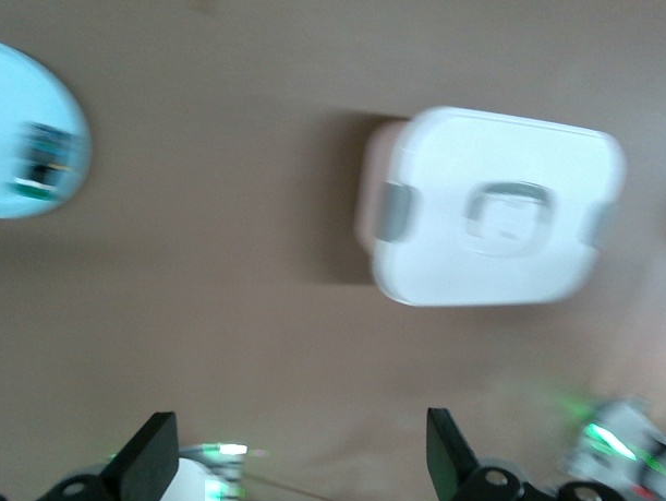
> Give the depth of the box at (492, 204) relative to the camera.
51.3 centimeters.
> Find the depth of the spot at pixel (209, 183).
54.3 centimeters.
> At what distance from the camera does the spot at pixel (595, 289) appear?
84.3 centimeters.
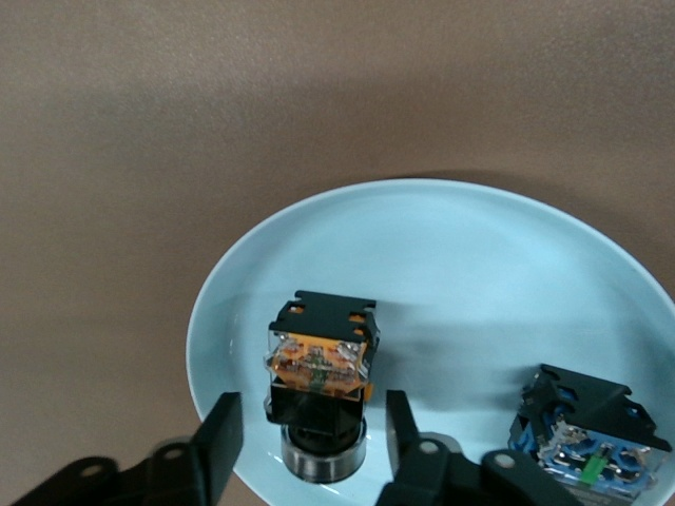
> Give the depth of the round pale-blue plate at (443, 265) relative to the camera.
14.1 centimeters.
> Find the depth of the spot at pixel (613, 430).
12.7 centimeters.
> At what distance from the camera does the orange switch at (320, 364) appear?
13.8 centimeters.
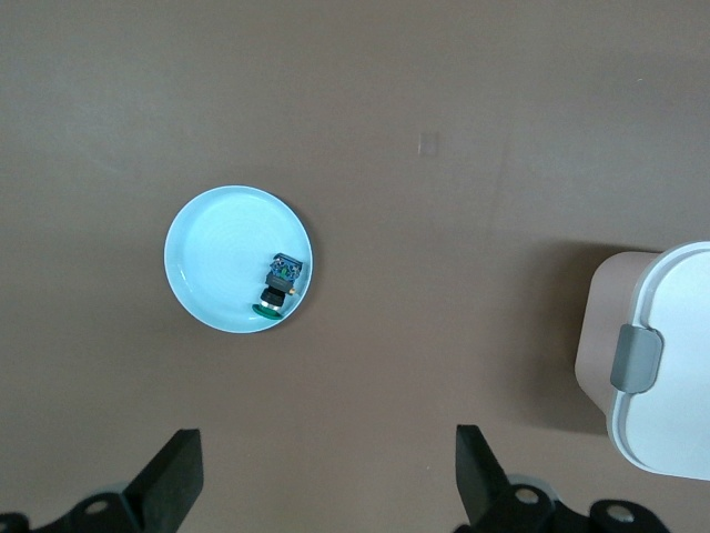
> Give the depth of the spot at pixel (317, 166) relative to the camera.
52.7 centimeters.
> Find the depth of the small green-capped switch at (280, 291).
52.9 centimeters.
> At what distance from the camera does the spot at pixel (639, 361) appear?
40.7 centimeters.
